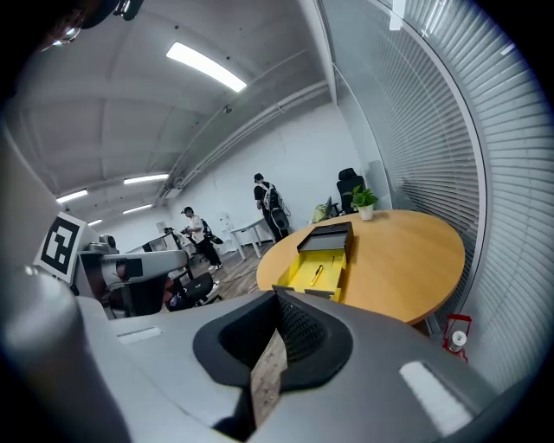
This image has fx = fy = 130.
measured depth of the spot at pixel (238, 202): 12 ft
measured depth of the spot at pixel (253, 144): 10 ft
measured depth of the spot at pixel (201, 279): 5 ft
measured depth of the spot at pixel (370, 201): 2 ft
measured depth of the spot at pixel (286, 151): 9 ft
measured depth of the spot at pixel (241, 266): 9 ft
the spot at pixel (389, 180) z-depth: 3 ft
point-to-point distance the spot at pixel (201, 279)–the spot at pixel (286, 151): 9 ft
